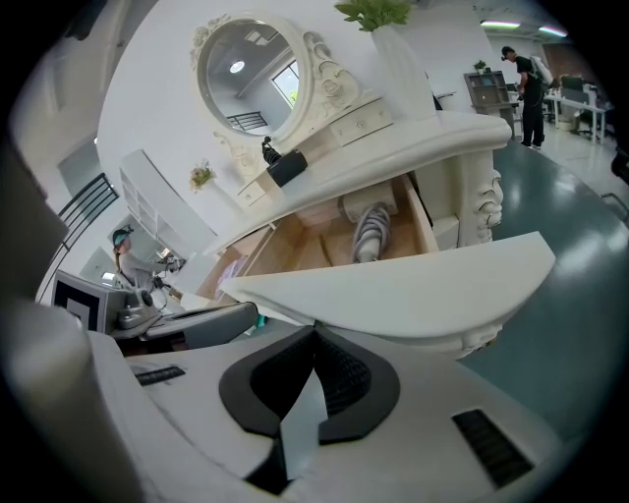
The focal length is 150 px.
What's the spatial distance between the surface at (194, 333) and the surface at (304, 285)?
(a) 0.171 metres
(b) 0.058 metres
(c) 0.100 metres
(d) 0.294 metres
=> c
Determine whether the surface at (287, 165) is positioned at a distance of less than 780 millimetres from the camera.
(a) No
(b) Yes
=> b
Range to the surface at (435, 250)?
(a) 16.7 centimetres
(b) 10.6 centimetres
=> b
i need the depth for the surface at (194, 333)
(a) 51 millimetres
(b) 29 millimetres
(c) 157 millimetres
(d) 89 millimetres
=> d
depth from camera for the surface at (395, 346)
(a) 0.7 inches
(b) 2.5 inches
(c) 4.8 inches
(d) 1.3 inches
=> b
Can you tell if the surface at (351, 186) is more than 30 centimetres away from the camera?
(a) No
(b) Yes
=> a
